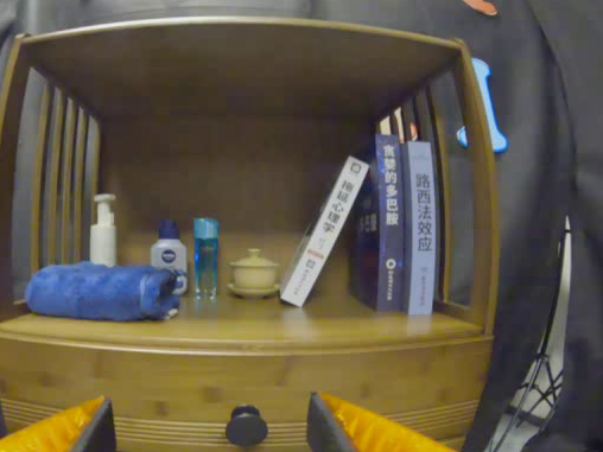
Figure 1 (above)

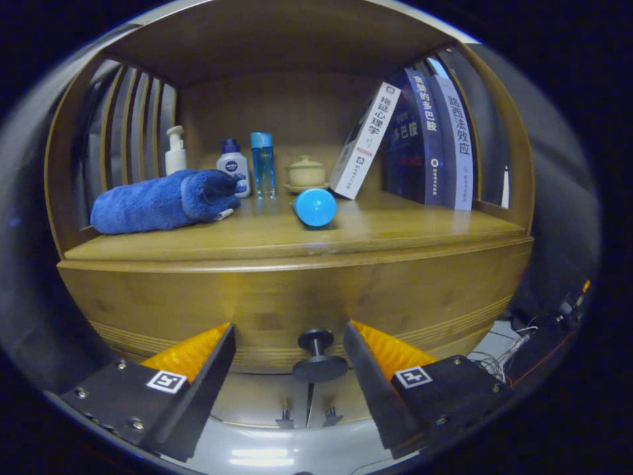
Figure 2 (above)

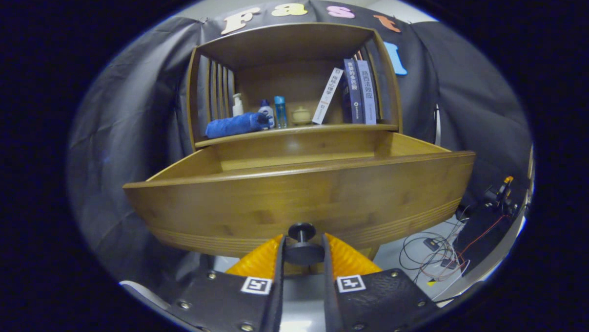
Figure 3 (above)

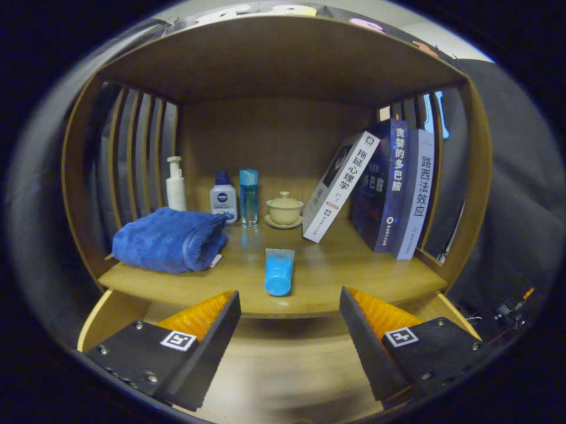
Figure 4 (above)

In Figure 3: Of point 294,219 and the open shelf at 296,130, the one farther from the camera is the open shelf at 296,130.
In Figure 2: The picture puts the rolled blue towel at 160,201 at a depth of 16 cm.
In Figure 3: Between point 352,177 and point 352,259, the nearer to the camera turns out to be point 352,259.
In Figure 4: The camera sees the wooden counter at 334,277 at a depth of 25 cm.
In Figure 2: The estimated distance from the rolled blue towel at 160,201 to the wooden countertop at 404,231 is 22 cm.
